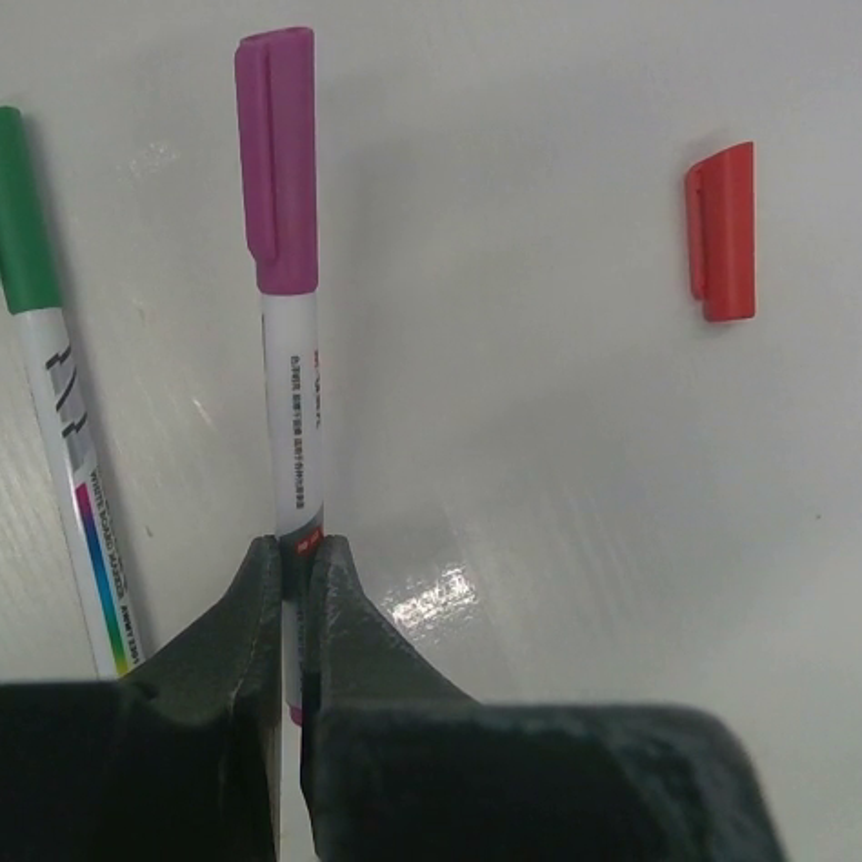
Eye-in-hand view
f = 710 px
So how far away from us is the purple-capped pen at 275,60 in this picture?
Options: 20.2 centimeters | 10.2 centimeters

10.2 centimeters

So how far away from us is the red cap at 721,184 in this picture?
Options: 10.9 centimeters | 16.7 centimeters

16.7 centimeters

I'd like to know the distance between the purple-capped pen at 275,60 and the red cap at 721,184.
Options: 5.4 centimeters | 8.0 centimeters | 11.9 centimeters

11.9 centimeters

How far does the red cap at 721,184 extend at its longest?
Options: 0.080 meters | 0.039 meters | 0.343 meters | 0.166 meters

0.039 meters

